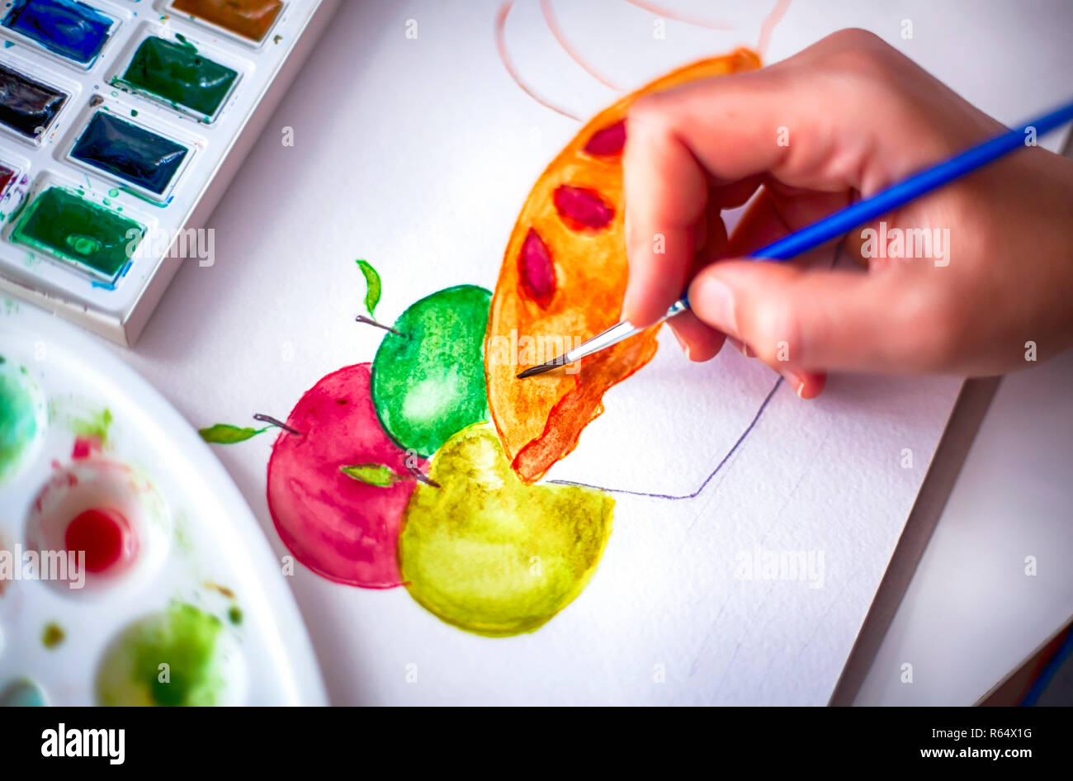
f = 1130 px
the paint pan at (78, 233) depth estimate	23.1 centimeters
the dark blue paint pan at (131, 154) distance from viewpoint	23.6 centimeters
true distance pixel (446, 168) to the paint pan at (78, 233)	7.8 centimeters
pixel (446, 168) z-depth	24.8 centimeters
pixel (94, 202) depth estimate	23.3 centimeters
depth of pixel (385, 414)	23.6 centimeters
